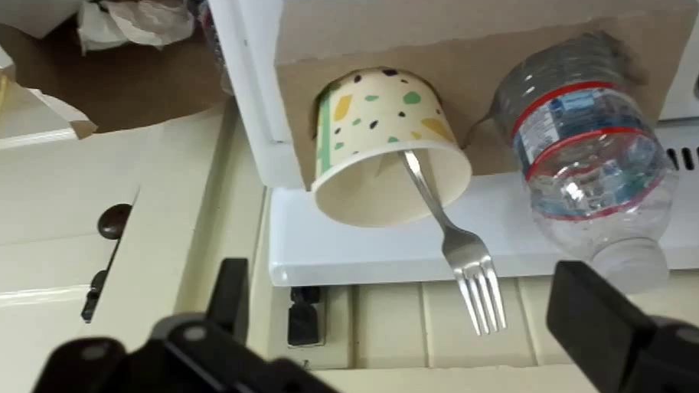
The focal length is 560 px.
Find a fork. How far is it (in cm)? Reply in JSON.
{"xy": [465, 250], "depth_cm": 34.2}
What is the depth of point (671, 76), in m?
0.31
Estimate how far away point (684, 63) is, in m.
0.43
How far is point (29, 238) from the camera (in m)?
0.86
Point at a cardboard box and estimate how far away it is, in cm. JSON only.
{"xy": [452, 27], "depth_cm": 30.8}
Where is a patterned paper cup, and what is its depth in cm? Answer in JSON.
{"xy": [380, 113], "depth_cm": 30.2}
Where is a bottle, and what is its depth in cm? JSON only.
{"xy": [602, 178], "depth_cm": 25.5}
